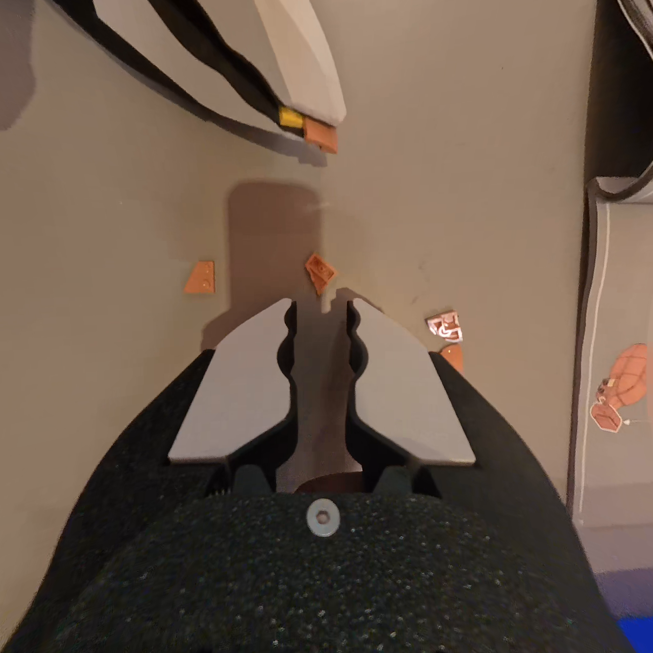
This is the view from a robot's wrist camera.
- From this vantage point, how far off is the printed sheet at (619, 387) in centimetres? Number only.
= 16.2
- Along the viewing direction, how far away is the grey table at (459, 169) in centimetres? Number only.
= 14.9
- Could you work out the distance between the printed sheet at (619, 387) and the grey table at (459, 169) in centimetres? Number only.
= 15.2
- Roughly how much farther back than point (137, 598) is point (185, 412) in centimetres? Number only.
= 3.2
- Please tell me the depth of point (337, 59) as seen from the camera. (Unit: centimetres) Number only.
= 14.0
- Where along the depth axis is point (106, 401), counting from the camera in centimetres? Number only.
= 14.8
- How far from the camera would you say point (637, 247) is in centimetres? Number only.
= 15.2
